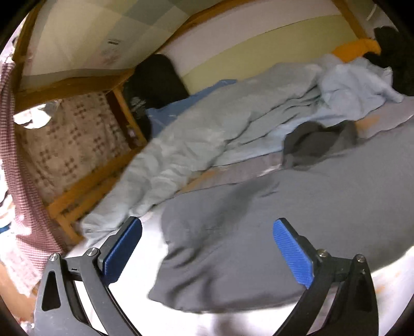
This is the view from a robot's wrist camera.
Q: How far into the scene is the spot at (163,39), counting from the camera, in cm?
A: 77.0 cm
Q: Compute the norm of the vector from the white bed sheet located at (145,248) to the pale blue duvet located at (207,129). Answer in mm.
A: 477 mm
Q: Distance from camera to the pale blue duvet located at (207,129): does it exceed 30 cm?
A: yes
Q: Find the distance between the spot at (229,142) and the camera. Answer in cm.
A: 58.6 cm
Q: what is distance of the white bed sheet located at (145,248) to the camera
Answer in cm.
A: 30.6 cm
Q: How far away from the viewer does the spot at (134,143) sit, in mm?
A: 1206 mm
